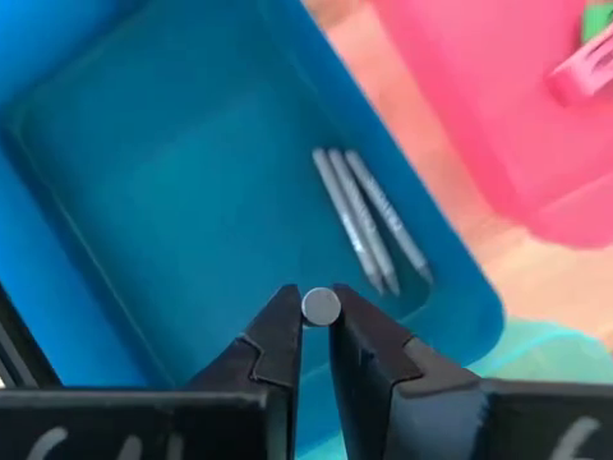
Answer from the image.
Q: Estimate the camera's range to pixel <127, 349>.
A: Close to 0.236 m.
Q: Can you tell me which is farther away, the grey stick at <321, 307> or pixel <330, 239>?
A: Looks like pixel <330, 239>.
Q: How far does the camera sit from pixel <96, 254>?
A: Maybe 0.250 m.
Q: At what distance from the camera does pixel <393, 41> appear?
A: Approximately 0.237 m.
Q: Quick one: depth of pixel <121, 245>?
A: 0.249 m.
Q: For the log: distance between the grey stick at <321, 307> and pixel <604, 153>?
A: About 0.217 m apart.
